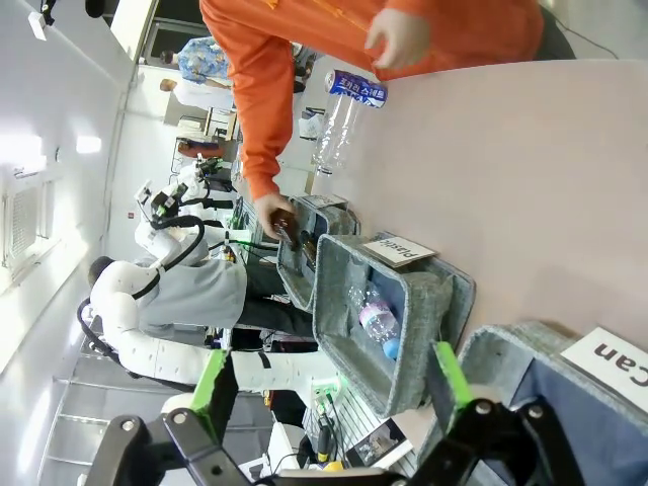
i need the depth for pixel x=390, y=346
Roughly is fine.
Depth: 23 inches.

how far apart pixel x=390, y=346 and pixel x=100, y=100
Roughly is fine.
That's roughly 188 inches.

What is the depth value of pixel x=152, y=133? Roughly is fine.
Around 196 inches.

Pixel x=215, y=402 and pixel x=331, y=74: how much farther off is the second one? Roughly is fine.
by 23 inches

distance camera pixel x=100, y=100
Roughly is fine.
Roughly 147 inches.

